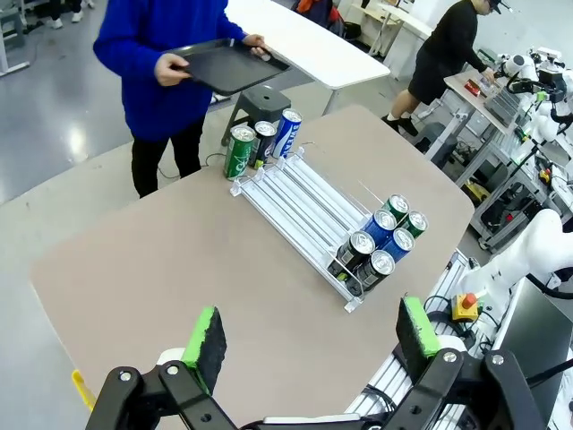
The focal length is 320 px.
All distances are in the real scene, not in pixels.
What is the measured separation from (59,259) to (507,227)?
2.64 meters

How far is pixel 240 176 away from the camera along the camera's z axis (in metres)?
0.76

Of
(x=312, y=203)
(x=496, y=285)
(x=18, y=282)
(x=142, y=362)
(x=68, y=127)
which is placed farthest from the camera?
(x=68, y=127)

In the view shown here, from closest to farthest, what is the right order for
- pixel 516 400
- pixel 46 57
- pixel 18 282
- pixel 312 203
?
pixel 516 400 → pixel 312 203 → pixel 18 282 → pixel 46 57

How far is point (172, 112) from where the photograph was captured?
0.95 m

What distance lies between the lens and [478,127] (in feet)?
9.27

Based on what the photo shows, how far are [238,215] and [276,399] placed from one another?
390mm

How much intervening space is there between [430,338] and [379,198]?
2.659 ft

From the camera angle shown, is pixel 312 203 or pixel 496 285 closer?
pixel 312 203

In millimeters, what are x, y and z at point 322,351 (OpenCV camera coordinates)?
(70, 253, 585)

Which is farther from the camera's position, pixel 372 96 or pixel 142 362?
pixel 372 96

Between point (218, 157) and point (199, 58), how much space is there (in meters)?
1.28

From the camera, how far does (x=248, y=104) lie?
76.7cm

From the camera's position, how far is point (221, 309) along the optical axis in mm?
576

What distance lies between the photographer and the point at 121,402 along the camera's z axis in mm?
83

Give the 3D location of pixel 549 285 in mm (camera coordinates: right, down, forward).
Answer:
(1802, 451, 1666)

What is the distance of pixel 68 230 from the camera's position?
142.7 centimetres

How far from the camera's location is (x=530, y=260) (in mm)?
715

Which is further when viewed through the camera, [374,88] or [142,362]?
[374,88]

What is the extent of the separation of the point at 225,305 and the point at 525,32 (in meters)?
4.33

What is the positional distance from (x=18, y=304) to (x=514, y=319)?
6.773 ft

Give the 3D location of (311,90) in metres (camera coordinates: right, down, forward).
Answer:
(0.237, -1.215, 2.908)

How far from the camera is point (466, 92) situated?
1770mm
